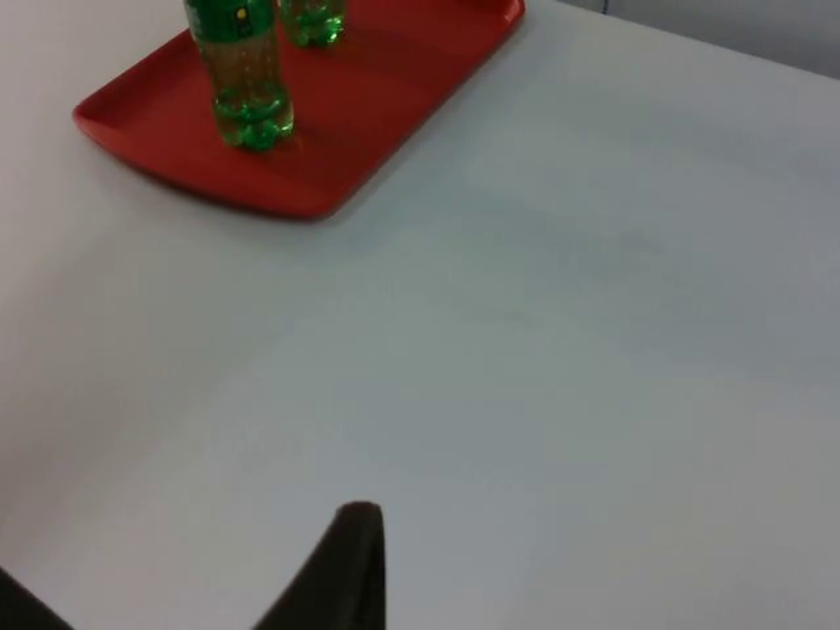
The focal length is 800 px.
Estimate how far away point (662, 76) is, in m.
0.690
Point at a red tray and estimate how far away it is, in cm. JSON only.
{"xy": [365, 91], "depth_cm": 68.9}
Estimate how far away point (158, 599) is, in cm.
40.8
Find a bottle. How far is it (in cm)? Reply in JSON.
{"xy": [234, 33], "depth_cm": 56.5}
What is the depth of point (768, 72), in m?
0.687
